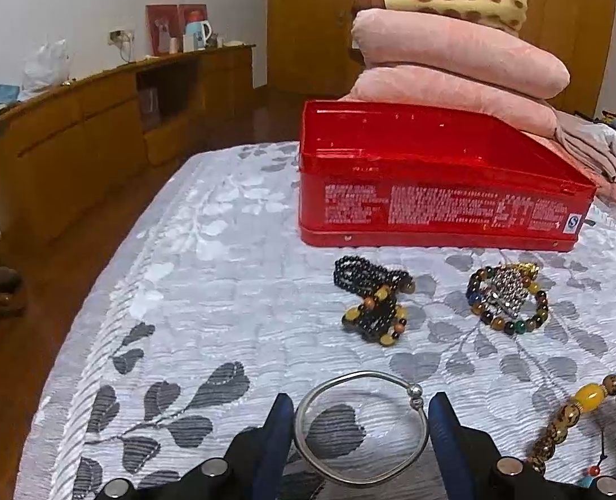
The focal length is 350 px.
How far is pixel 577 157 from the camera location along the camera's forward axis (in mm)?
728

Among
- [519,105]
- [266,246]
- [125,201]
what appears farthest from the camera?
[125,201]

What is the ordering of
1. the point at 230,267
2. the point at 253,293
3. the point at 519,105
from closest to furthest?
the point at 253,293
the point at 230,267
the point at 519,105

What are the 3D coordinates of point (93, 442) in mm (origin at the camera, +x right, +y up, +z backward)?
(-109, -84, -124)

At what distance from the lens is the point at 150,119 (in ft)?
5.586

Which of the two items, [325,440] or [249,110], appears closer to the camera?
[325,440]

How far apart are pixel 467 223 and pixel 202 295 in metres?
0.190

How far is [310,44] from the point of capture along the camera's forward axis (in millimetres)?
3398

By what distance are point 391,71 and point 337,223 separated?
0.870 meters

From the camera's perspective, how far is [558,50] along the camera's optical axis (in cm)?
225.0

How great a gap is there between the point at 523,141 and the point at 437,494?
0.373 m

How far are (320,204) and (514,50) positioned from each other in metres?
0.935

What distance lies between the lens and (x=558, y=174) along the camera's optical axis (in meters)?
0.270

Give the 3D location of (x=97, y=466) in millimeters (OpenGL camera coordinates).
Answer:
(-103, -91, -114)

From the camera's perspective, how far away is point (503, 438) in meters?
0.119

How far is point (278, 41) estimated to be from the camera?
349.5 centimetres

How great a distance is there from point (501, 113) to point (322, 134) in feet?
2.404

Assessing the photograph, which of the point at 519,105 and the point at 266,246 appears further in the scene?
the point at 519,105

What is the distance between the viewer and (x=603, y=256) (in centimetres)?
24.0

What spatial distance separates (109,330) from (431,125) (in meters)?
0.412

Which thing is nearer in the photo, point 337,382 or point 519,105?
point 337,382

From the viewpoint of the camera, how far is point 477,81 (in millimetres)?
843

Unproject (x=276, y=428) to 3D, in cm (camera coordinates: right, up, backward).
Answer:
(-1.0, -5.0, -8.9)
